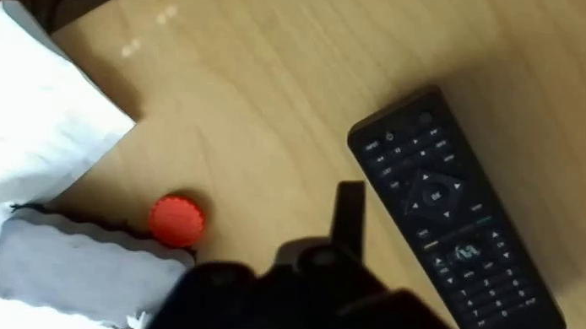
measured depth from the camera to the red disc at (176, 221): 37.0 cm
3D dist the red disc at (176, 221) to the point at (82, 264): 5.6 cm
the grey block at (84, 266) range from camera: 37.2 cm
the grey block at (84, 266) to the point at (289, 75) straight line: 16.0 cm
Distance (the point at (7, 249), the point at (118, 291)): 6.3 cm
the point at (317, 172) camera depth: 34.9 cm
